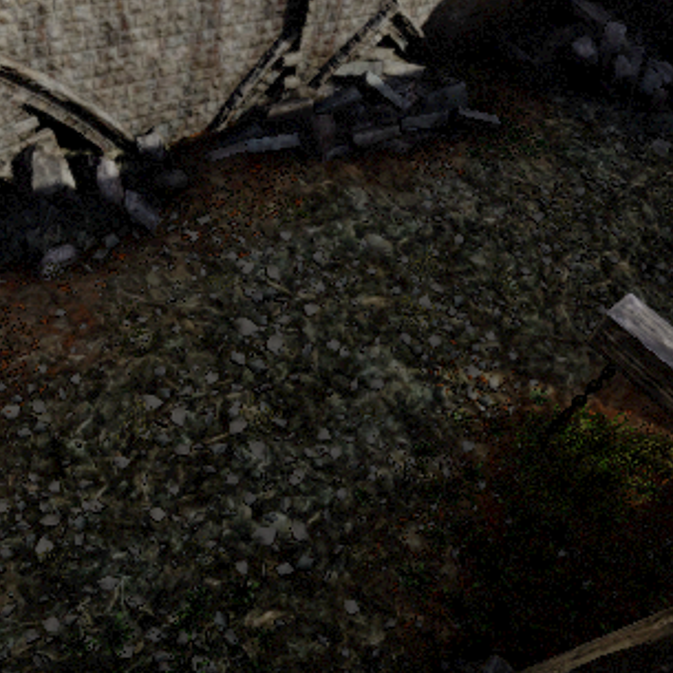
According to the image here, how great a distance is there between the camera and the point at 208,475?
701 cm

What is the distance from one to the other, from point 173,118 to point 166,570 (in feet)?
18.6

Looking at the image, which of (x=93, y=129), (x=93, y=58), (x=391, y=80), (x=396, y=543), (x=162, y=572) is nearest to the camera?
(x=162, y=572)

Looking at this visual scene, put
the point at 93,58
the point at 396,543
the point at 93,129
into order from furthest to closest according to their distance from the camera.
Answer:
the point at 93,129, the point at 93,58, the point at 396,543

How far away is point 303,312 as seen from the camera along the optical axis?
8306mm

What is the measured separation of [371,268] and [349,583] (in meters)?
3.89

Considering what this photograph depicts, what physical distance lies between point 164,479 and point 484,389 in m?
3.68

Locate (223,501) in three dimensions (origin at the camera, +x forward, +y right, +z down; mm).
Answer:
(6885, -1108, 1673)

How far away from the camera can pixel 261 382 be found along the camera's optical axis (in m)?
7.70

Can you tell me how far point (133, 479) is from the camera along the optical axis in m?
6.85

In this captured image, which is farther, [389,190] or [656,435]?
[389,190]

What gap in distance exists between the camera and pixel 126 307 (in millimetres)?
7959

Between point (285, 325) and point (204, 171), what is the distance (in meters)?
2.50

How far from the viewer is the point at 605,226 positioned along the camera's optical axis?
9.99 metres

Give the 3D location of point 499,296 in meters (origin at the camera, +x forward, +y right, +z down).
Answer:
(8.97, 2.07, -0.45)

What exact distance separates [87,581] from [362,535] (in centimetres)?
264

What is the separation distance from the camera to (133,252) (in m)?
8.40

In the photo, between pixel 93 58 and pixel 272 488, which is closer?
pixel 272 488

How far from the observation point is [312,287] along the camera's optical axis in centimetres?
850

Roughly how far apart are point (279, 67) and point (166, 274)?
3.33 m

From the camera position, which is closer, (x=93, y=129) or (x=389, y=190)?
(x=93, y=129)

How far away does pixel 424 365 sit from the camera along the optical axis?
8202 mm

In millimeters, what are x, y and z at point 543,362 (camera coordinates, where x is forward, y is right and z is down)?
(8535, 2524, 364)
